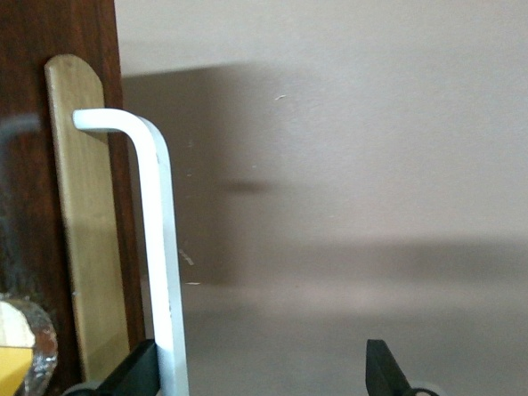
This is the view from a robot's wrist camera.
What move in the plane at right angles to the fingers makes the tool tip face the white bar handle head-on? Answer in cm. -> left by 4.2 centimetres; up by 9.3 centimetres
